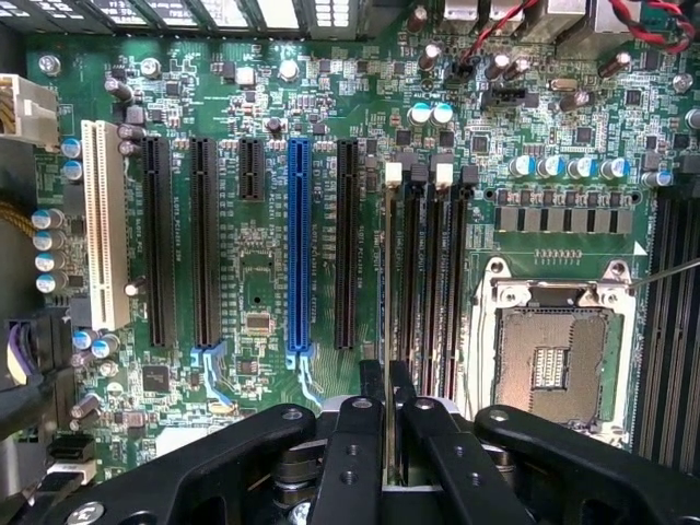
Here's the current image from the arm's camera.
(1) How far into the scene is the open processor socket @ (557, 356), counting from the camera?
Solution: The distance from the camera to the open processor socket @ (557, 356) is 7.8 inches.
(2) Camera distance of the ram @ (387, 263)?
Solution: From the viewpoint of this photo, the ram @ (387, 263) is 7.4 inches away.
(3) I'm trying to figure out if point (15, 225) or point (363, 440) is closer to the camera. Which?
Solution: Looking at point (15, 225) and point (363, 440), the camera sits closer to point (363, 440).
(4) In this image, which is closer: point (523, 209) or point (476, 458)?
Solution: Of point (476, 458) and point (523, 209), the one nearer the lens is point (476, 458).
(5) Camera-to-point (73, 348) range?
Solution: The range from the camera to point (73, 348) is 7.6 inches.
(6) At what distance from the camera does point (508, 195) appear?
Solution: From where the picture was taken, point (508, 195) is about 7.5 inches away.
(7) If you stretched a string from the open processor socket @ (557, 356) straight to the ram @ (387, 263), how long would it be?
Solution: A straight line from the open processor socket @ (557, 356) to the ram @ (387, 263) would be 3.6 inches long.
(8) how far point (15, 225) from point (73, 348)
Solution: Point (73, 348) lies at a distance from point (15, 225) of about 2.3 inches.
